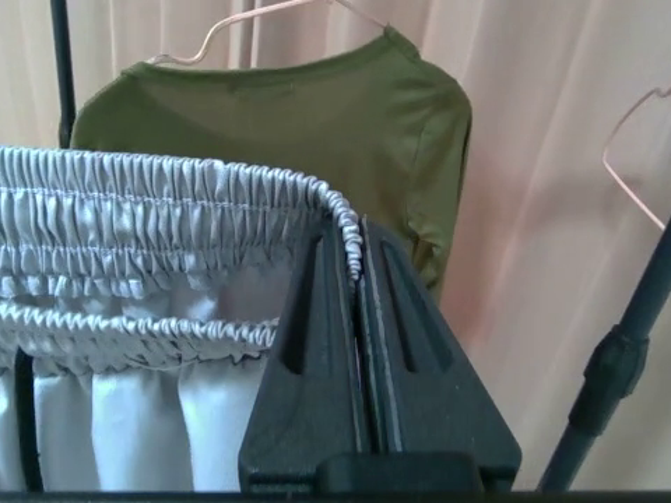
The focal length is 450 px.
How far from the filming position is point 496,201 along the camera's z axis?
0.57 meters

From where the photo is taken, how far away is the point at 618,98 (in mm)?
477

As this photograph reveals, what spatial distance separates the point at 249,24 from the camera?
1.976 ft

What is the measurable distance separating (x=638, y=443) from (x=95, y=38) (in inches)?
39.26

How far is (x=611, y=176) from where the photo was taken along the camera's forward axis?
50.6cm

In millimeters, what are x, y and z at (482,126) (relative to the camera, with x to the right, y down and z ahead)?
(174, -149, 544)

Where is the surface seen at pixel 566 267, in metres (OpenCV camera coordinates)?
(0.281, 0.019, 0.562)

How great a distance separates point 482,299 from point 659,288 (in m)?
0.27

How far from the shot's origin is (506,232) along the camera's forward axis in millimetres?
575

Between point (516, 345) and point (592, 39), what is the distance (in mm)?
379

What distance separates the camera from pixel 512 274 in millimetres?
592

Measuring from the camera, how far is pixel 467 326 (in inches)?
25.39

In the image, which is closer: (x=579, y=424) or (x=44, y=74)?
(x=579, y=424)

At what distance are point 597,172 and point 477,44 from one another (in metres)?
0.20

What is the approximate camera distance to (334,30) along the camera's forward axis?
562 mm

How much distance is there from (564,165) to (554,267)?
0.13 meters

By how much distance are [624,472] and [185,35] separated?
87.2 cm

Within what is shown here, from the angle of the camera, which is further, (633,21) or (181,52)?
(181,52)

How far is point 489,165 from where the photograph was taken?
1.821ft

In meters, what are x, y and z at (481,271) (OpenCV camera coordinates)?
(0.192, 0.027, 0.607)

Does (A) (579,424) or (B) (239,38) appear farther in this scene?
(B) (239,38)
